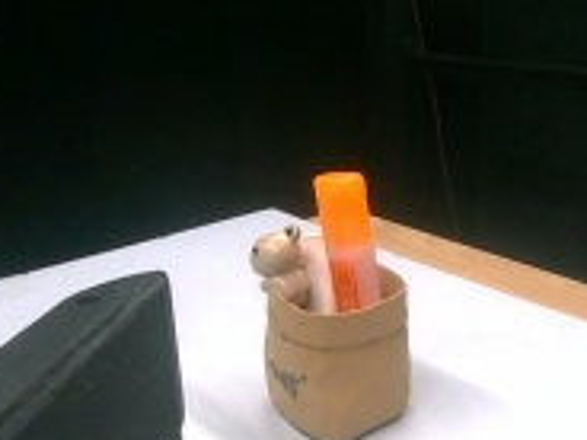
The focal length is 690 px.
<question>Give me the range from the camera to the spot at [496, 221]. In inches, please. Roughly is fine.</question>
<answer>63 inches</answer>
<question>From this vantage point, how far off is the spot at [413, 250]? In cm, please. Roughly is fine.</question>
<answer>67 centimeters</answer>
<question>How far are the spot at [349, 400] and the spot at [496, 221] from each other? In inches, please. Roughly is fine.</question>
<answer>52 inches</answer>
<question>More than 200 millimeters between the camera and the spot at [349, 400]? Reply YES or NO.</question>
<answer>YES</answer>
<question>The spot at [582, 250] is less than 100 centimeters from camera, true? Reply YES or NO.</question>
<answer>NO</answer>
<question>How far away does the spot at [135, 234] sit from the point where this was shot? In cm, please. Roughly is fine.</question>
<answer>139 centimeters</answer>
